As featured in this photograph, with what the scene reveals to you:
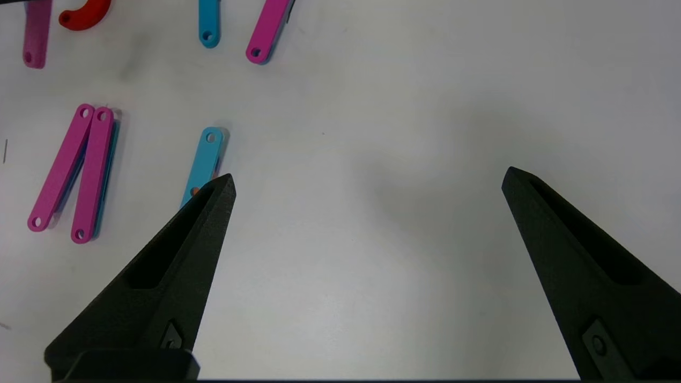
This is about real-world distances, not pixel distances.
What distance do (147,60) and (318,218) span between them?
234 mm

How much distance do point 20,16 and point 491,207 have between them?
512 millimetres

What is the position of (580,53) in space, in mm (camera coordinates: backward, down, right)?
(-282, -112, 196)

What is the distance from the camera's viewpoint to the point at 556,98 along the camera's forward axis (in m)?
0.28

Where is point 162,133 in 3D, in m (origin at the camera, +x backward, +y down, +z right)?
(-0.331, -0.055, -0.169)

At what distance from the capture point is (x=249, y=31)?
33.1 cm

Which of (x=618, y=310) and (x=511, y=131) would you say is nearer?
(x=618, y=310)

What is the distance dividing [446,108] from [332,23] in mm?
130

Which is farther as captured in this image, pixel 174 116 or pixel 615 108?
pixel 174 116

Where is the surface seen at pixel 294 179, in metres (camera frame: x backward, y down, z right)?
(-0.304, -0.010, -0.040)

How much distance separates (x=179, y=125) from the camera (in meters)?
0.33

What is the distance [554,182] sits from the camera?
0.889ft

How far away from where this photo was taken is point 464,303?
0.877 feet

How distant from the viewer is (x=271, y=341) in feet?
0.94

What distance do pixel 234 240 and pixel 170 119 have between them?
0.435ft

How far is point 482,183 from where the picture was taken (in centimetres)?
27.9

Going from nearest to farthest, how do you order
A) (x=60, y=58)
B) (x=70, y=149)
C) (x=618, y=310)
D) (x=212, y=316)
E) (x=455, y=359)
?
(x=618, y=310) → (x=455, y=359) → (x=212, y=316) → (x=70, y=149) → (x=60, y=58)

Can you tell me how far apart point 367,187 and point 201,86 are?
186mm

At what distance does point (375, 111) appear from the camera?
11.85 inches

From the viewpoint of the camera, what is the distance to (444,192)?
283mm

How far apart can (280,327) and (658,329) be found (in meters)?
0.26

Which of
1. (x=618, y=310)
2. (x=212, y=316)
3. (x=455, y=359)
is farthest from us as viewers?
(x=212, y=316)

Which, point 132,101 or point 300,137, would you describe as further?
point 132,101
